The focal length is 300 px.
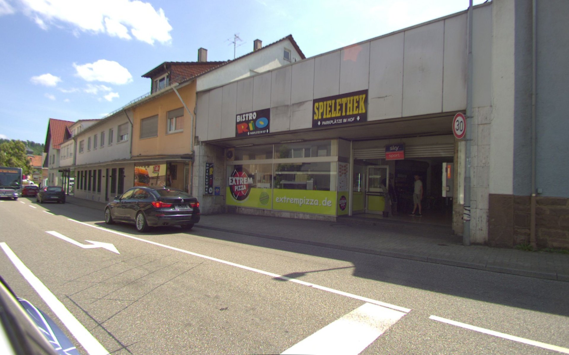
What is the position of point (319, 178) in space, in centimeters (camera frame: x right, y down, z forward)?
(227, 12, 1679)

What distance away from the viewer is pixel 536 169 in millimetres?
6526

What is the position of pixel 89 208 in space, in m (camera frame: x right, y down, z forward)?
(-13.58, 2.22, 21.13)

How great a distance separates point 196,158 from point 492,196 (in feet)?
40.1

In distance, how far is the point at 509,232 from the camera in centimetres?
668

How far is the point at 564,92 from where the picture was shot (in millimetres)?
6322

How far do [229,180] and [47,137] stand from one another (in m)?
51.0

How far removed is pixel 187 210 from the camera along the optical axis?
9.34 meters

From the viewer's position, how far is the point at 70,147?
36084mm

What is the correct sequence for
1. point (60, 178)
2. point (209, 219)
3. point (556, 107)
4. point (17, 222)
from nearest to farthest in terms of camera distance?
point (556, 107), point (209, 219), point (17, 222), point (60, 178)

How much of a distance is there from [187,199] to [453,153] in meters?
8.70

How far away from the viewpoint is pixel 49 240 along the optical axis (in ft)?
25.7

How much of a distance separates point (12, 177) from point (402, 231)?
40581 mm

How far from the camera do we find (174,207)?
9108mm

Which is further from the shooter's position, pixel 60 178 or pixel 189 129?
pixel 60 178

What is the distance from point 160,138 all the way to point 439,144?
47.9 feet

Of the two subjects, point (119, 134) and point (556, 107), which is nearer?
point (556, 107)

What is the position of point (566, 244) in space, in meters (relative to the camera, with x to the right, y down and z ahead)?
(5.95, 1.37, 6.13)

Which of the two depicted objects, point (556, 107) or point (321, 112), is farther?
point (321, 112)

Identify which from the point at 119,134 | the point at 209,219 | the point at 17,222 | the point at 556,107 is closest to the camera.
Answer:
the point at 556,107

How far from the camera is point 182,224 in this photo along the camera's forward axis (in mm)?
9100

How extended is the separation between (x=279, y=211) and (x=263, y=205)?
3.40 ft

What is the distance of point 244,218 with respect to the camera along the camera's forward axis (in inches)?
525
